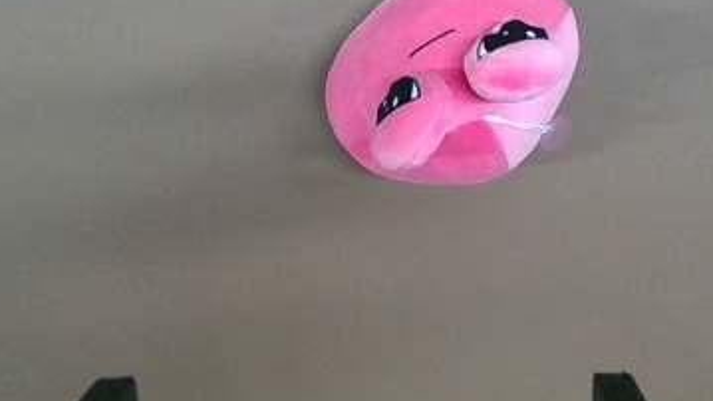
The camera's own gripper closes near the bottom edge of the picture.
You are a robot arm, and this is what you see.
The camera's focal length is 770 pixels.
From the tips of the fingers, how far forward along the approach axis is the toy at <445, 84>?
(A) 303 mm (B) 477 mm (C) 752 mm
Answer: A
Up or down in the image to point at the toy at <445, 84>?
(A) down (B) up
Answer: B
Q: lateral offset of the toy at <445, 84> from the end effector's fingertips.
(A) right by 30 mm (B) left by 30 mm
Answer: A
